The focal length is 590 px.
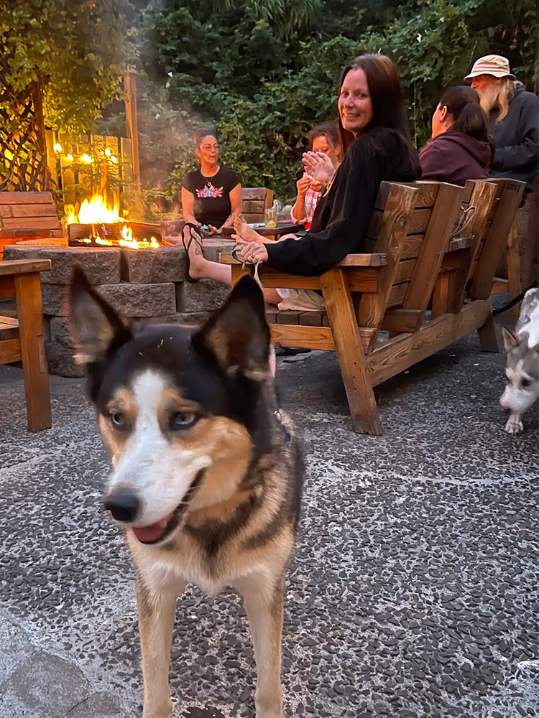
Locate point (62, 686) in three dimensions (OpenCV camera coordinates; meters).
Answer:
(-0.54, 0.85, 1.53)

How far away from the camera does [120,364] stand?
1.17 metres

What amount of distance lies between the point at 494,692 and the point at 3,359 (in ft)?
8.50

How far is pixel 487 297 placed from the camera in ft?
14.8

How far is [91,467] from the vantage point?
2744 millimetres

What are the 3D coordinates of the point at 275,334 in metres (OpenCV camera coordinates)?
(0.03, -0.14, 3.30)

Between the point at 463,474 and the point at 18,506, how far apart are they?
193cm

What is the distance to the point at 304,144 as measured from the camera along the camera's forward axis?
11.5 metres

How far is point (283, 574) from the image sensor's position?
1412 mm

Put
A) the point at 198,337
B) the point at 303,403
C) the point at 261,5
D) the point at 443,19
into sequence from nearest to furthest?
1. the point at 198,337
2. the point at 303,403
3. the point at 443,19
4. the point at 261,5

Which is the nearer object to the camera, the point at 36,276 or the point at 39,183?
the point at 36,276

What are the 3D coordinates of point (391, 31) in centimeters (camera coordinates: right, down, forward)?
(214, -578, 1039)

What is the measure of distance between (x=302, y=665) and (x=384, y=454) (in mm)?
1385

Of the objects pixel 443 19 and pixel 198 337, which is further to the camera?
pixel 443 19

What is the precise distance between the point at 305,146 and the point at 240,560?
11.2 meters

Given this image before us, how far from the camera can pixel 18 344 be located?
10.0 feet

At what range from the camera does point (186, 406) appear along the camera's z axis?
112 cm

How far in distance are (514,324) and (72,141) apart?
21.5 ft

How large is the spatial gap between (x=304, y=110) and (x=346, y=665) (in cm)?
1131

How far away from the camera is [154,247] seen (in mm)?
4258

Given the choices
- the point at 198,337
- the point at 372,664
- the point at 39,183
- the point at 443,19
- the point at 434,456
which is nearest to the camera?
the point at 198,337

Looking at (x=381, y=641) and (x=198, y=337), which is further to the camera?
(x=381, y=641)

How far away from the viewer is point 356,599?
1.88 meters
